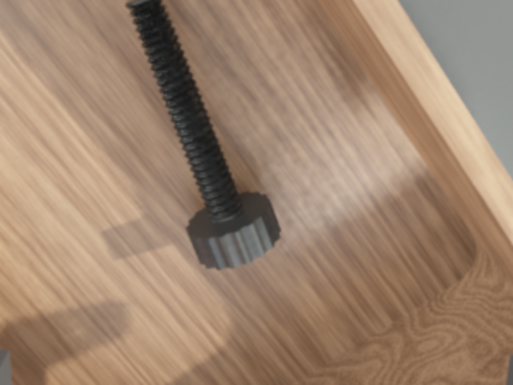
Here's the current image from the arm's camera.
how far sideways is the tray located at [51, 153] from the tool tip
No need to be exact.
4 cm left.

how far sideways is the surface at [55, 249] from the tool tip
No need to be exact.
4 cm left.

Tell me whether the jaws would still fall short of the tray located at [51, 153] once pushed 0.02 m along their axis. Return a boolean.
True

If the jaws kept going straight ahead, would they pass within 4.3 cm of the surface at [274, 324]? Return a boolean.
True

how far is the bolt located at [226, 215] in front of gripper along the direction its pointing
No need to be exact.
4 cm.

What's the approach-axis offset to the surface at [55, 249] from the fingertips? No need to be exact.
5 cm.

